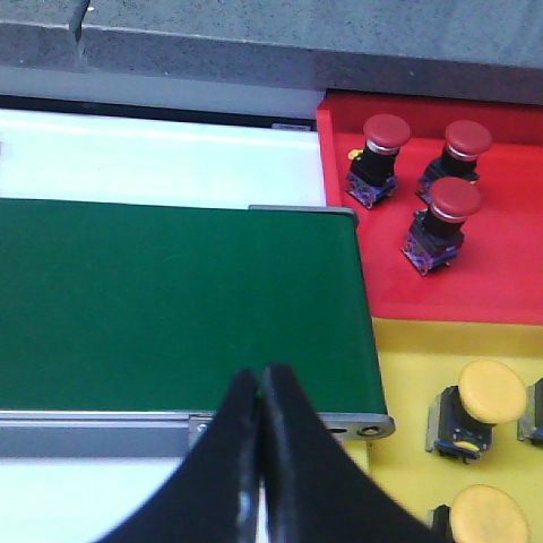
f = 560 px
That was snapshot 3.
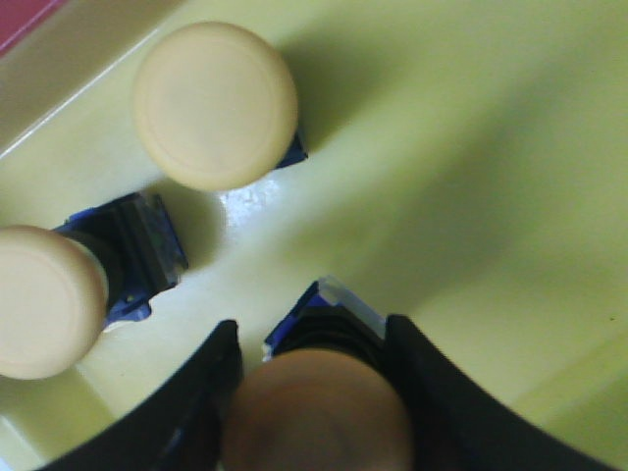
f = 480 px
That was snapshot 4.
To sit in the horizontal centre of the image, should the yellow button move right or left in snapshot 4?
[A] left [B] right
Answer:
B
